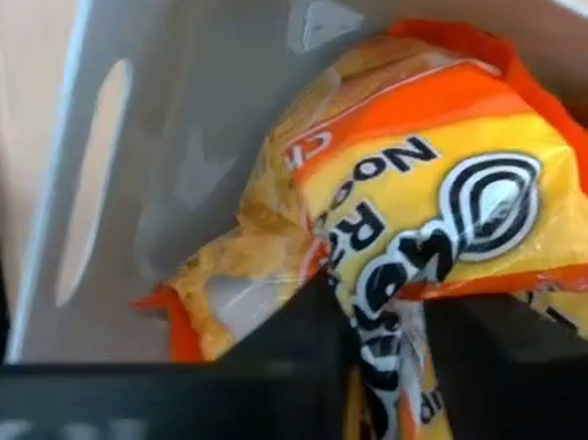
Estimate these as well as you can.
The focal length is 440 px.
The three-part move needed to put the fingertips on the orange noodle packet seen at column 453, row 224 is 1 centimeter right, 3 centimeters up and 3 centimeters back.
